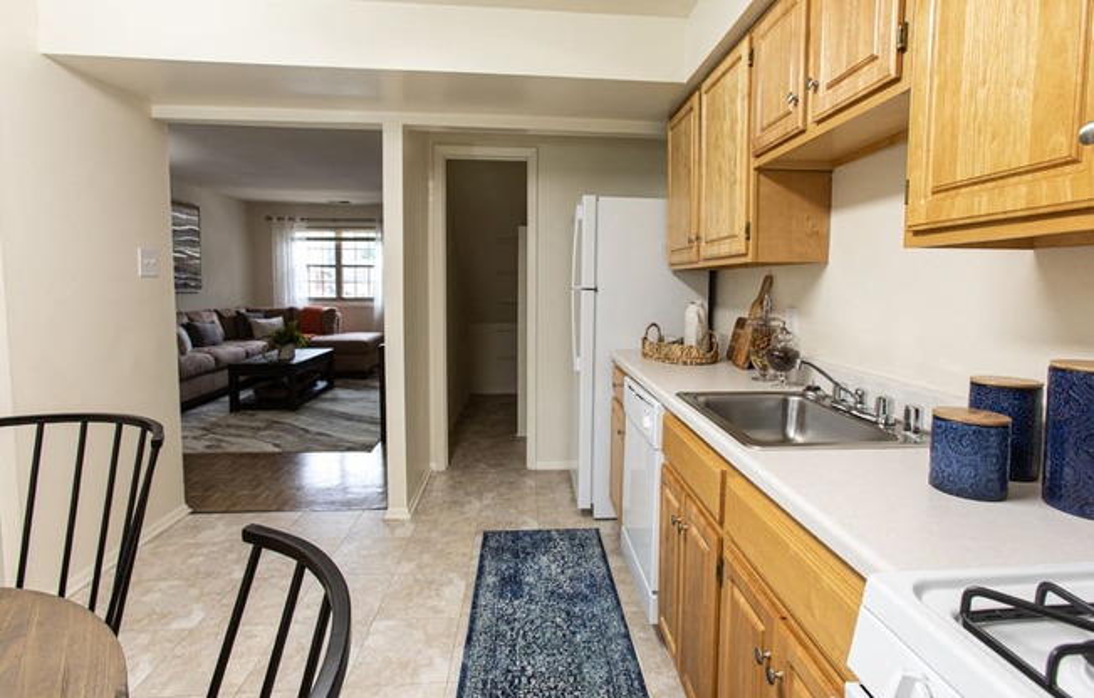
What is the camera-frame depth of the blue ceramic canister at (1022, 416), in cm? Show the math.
Edge pixels: (1012, 377), (1012, 481)
Real size across the line of sight ≈ 19.1 cm
Size in the image = 481 - 377 = 104 px
Focal length ≈ 570 px
Distance = focal length · real size / size in the image = 570 · 19.1 / 104 = 104.7 cm
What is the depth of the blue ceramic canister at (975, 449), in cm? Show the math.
Edge pixels: (969, 408), (969, 500)
Real size across the line of sight ≈ 15.3 cm
Size in the image = 500 - 408 = 92 px
Distance = focal length · real size / size in the image = 570 · 15.3 / 92 = 94.8 cm
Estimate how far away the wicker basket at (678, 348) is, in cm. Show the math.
Edge pixels: (641, 340), (718, 350)
Real size across the line of sight ≈ 34.7 cm
Size in the image = √((718 - 641)² + (350 - 340)²) = 78 px
Distance = focal length · real size / size in the image = 570 · 34.7 / 78 = 253.6 cm
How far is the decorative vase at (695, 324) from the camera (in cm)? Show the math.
Edge pixels: (697, 300), (694, 346)
Real size across the line of sight ≈ 21.7 cm
Size in the image = √((697 - 694)² + (346 - 300)²) = 46 px
Distance = focal length · real size / size in the image = 570 · 21.7 / 46 = 268.9 cm
